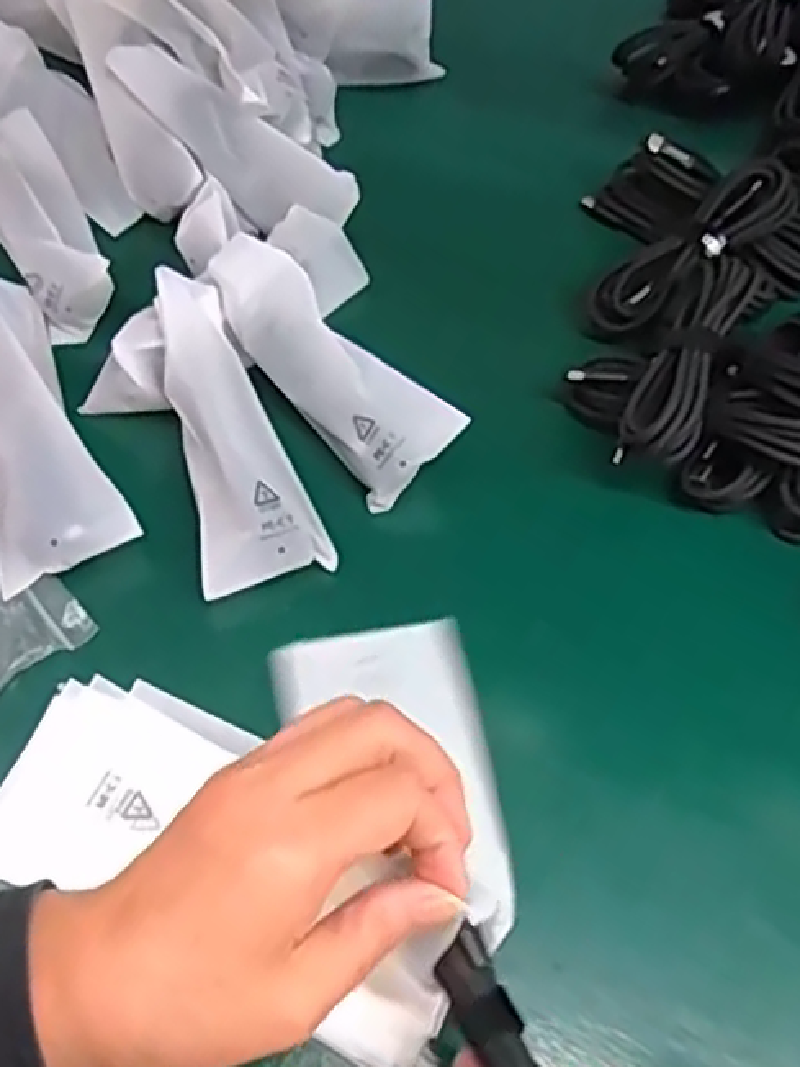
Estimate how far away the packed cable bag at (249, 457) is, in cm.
44.1
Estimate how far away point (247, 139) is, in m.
0.511
